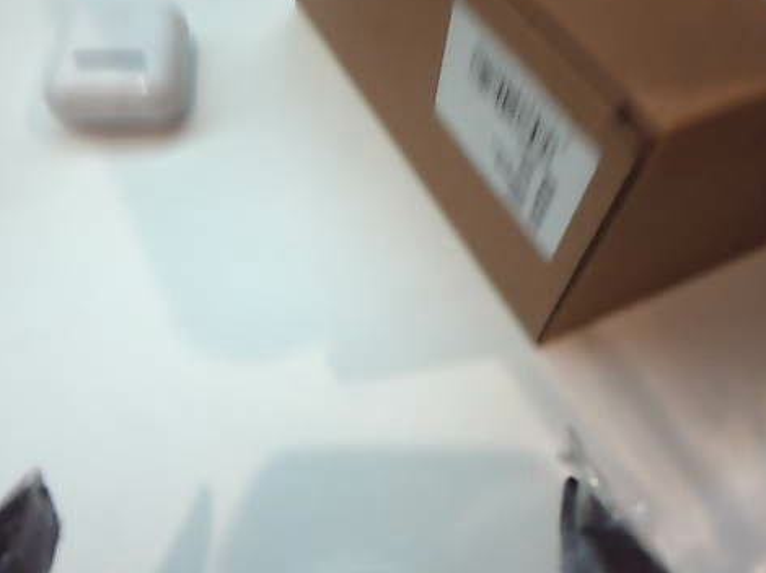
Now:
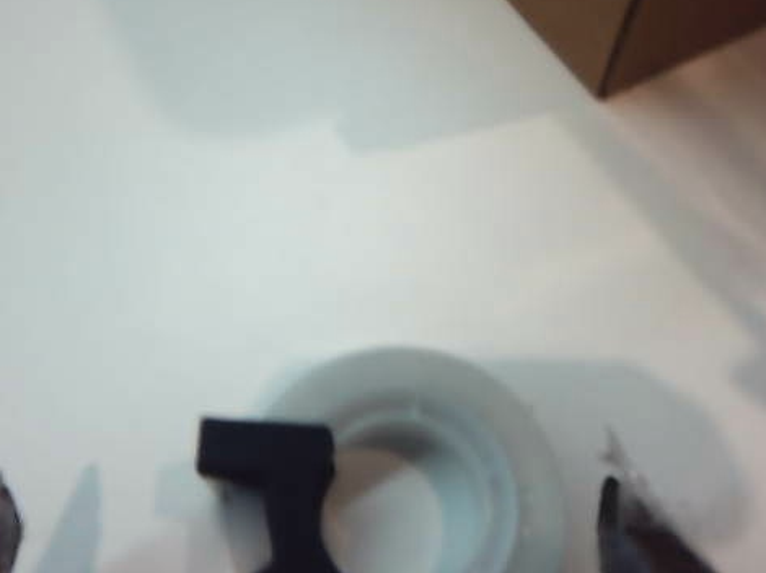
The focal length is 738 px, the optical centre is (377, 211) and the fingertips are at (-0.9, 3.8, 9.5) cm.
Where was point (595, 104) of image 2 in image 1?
[534, 350]
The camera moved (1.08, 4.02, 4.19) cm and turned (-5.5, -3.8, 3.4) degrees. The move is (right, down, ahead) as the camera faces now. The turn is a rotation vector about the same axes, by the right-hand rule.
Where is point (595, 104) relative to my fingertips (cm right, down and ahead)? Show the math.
Match in image 1: (534, 350)
Lens distortion: small
Without the rotation = (534, 350) rotated by (5.5, 3.8, -3.4) degrees = (590, 268)
Disparity in y = 268 - 104 = 164 px
Pixels from centre = 268 - 211 = 57 px
Depth = (focal length × move down - pixels from centre × move ahead) / disparity = (738 × 4.02 - 57 × 4.19) / 164 = (2966.76 - 238.83) / 164 = 2727.93 / 164 = 16.6 cm
Right of the camera = (x - centre x) × depth / focal length = (595 - 377) × 16.6 / 738 = 4.9 cm
Down from the camera = (y - centre y) × depth / focal length = (104 - 211) × 16.6 / 738 = -2.4 cm
From the fingertips = (right, down, depth) - fingertips = (4.9, -2.4, 16.6) - (-0.9, 3.8, 9.5) = (5.8, -6.2, 7.1) cm
If I closed now, would that point be between the fingertips? no
